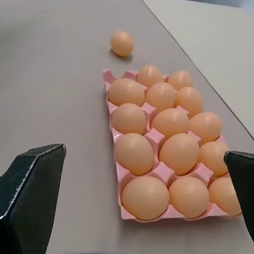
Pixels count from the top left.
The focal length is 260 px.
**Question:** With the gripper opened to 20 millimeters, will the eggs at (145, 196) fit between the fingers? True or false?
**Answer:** False.

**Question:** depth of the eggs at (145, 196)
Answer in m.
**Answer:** Around 0.228 meters.

